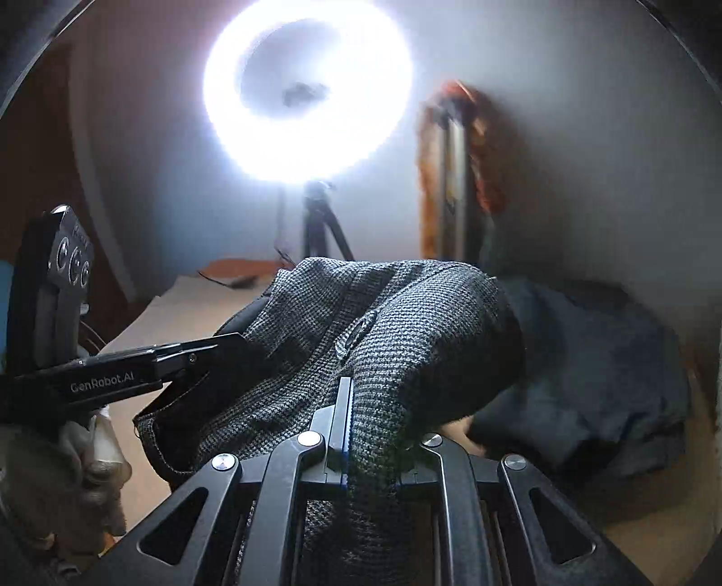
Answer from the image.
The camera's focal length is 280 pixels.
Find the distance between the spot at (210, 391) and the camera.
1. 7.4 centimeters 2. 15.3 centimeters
2
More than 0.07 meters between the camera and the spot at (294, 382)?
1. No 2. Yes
2
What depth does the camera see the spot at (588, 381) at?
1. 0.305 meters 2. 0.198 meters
2
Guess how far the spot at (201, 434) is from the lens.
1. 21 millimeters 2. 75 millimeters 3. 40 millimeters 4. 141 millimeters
4
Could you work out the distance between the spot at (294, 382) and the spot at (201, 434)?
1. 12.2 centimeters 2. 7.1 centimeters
2
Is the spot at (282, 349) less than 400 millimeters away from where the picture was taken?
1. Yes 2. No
1
